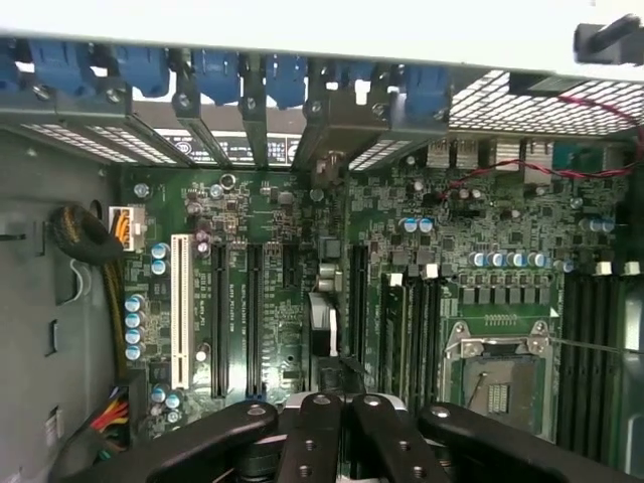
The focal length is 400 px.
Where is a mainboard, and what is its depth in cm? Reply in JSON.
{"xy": [437, 272], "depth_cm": 22.7}
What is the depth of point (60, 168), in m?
0.171
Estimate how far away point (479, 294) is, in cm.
24.4
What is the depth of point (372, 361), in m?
0.242
